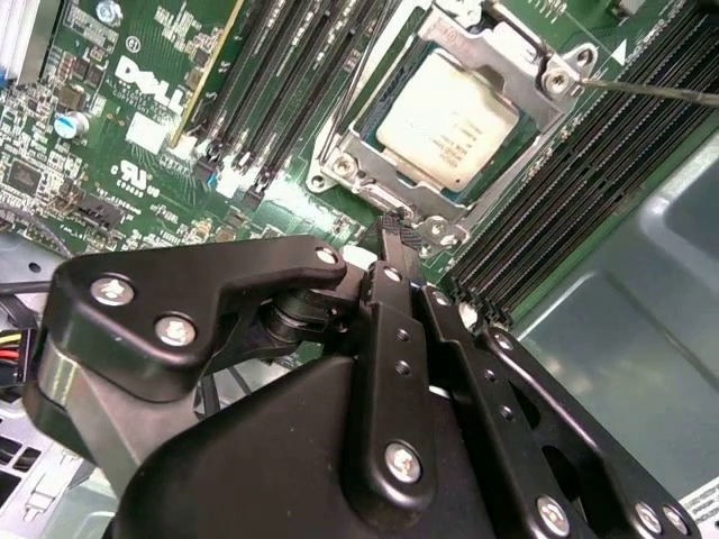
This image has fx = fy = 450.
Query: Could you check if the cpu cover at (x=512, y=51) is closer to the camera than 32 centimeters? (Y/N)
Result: Y
